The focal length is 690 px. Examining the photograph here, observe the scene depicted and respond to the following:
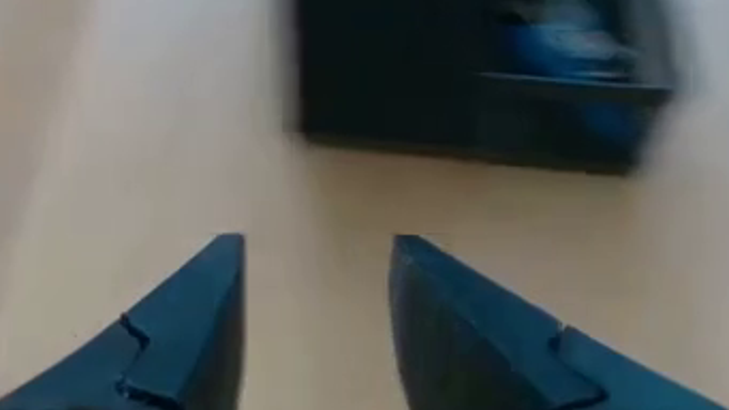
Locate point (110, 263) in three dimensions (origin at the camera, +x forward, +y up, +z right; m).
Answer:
(0.194, -0.017, -0.074)

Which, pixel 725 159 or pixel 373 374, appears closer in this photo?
pixel 373 374

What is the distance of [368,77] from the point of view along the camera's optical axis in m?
0.195

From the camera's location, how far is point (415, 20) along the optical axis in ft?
0.586

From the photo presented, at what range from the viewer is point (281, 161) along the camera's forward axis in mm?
215

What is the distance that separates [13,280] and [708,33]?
0.236m

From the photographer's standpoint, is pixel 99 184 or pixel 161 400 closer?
pixel 161 400

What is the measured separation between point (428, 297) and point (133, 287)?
12.4 centimetres

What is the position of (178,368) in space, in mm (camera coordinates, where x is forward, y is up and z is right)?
(63, -15, -17)

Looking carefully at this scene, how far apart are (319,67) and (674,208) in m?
0.107

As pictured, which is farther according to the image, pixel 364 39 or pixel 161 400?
pixel 364 39

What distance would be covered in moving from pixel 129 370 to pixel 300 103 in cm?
15.2

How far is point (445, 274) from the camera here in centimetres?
9.2

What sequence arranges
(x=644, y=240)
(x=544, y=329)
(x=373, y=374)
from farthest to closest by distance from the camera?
(x=644, y=240)
(x=373, y=374)
(x=544, y=329)

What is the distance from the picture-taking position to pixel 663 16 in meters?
0.212

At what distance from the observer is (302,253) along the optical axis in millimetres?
197

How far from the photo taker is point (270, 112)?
226 mm

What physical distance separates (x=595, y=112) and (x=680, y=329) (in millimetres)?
60

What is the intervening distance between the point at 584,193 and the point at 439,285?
0.445 feet

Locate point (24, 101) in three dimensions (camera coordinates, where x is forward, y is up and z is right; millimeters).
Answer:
(226, 36, -119)

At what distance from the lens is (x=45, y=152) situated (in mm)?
214

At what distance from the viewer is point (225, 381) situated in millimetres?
82

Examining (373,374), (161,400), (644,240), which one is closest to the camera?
(161,400)
